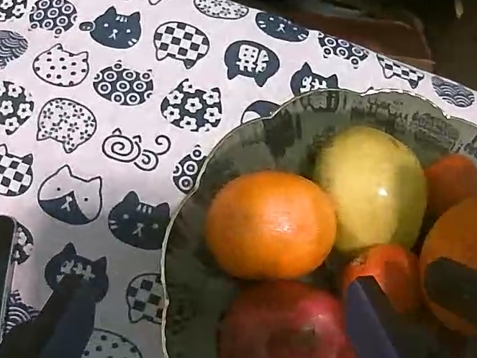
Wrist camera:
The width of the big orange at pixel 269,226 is 6.4 cm.
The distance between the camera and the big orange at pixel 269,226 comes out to 19.9 cm.
